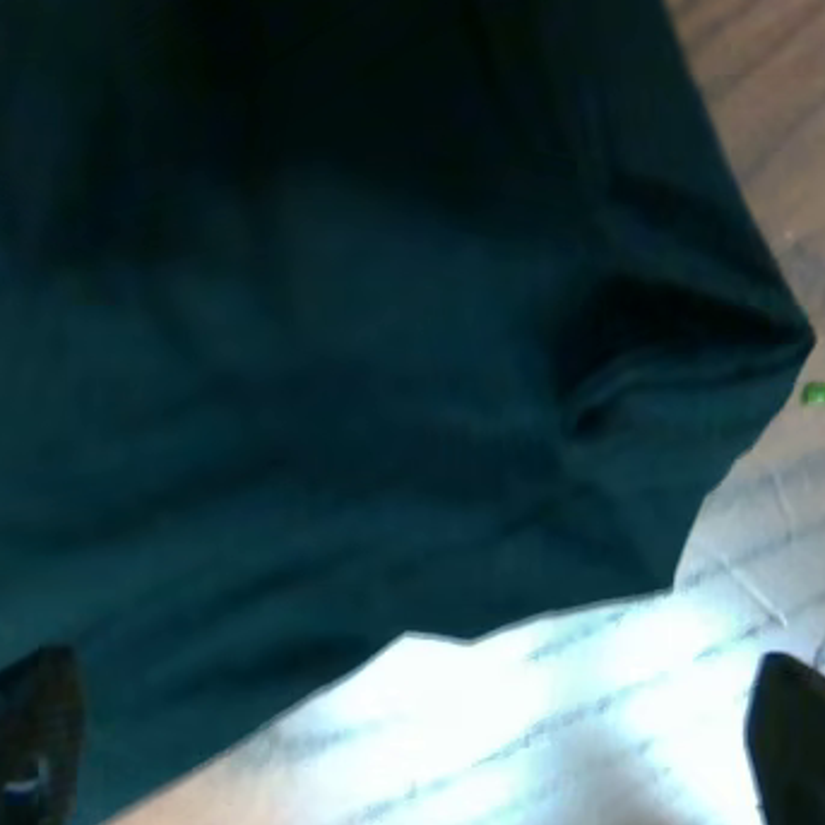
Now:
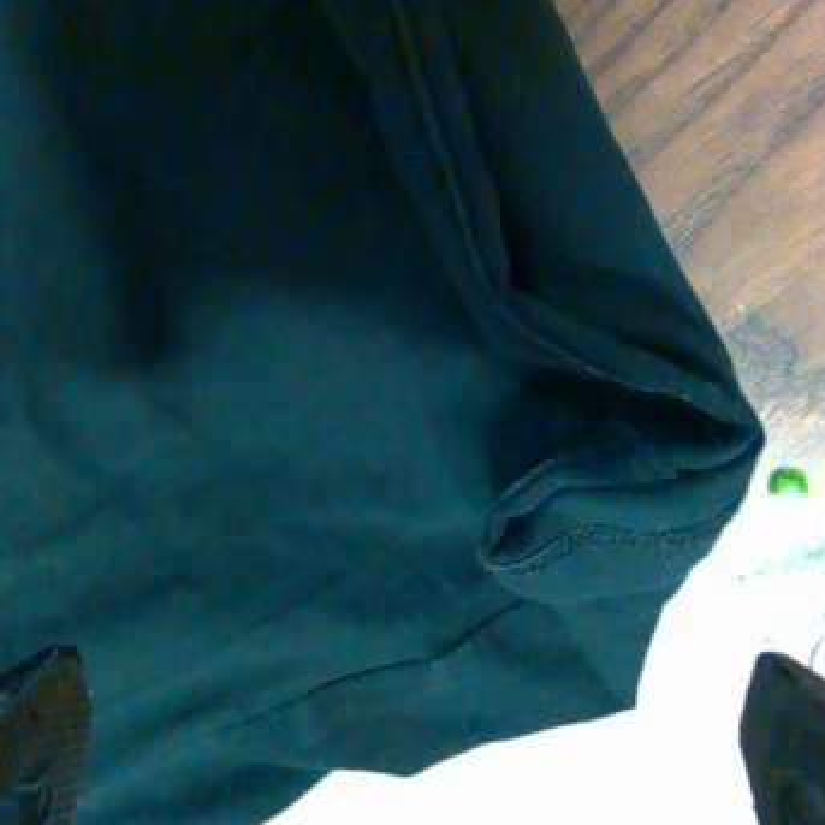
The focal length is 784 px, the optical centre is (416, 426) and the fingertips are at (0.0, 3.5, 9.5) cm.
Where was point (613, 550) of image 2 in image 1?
[671, 441]
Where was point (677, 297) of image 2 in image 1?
[741, 219]
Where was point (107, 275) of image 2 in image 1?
[228, 175]
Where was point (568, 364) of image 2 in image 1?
[643, 274]
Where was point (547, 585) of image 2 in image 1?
[609, 474]
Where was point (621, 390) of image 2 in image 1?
[694, 296]
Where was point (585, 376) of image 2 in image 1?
[663, 283]
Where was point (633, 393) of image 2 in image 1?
[706, 298]
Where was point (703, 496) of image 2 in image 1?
[755, 394]
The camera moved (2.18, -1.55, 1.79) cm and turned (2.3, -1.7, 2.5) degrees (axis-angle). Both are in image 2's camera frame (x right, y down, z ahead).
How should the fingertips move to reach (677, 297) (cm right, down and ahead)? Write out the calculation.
Same point in image 1: (741, 219)
Lens distortion: small
Corrected for the turn = (741, 219) rotated by (-2.3, 1.7, -2.5) degrees = (756, 235)
Disparity in x = 756 - 677 = 79 px
Pixels from centre = 756 - 416 = 340 px
Depth = (focal length * move right - pixels from centre * move ahead) / disparity = (784 * 2.18 - 340 * 1.79) / 79 = (1709.12 - 608.6) / 79 = 1100.52 / 79 = 13.9 cm
Right of the camera = (x - centre x) * depth / focal length = (677 - 416) * 13.9 / 784 = 4.6 cm
Down from the camera = (y - centre y) * depth / focal length = (297 - 426) * 13.9 / 784 = -2.3 cm
Offset = (right, down, depth) - fingertips = (4.6, -2.3, 13.9) - (0.0, 3.5, 9.5) = (4.6, -5.8, 4.4) cm
Between the fingers? no
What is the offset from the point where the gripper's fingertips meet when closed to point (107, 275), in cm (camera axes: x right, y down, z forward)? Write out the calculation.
Same point in image 1: (228, 175)
Lens distortion: small
Corrected for the turn = (228, 175) rotated by (-2.3, 1.7, -2.5) degrees = (245, 219)
Disparity in x = 245 - 107 = 138 px
Pixels from centre = 245 - 416 = -171 px
Depth = (focal length * move right - pixels from centre * move ahead) / disparity = (784 * 2.18 - (-171) * 1.79) / 138 = (1709.12 - (-306.09)) / 138 = 2015.21 / 138 = 14.6 cm
Right of the camera = (x - centre x) * depth / focal length = (107 - 416) * 14.6 / 784 = -5.8 cm
Down from the camera = (y - centre y) * depth / focal length = (275 - 426) * 14.6 / 784 = -2.8 cm
Offset = (right, down, depth) - fingertips = (-5.8, -2.8, 14.6) - (0.0, 3.5, 9.5) = (-5.8, -6.3, 5.1) cm
Between the fingers? no
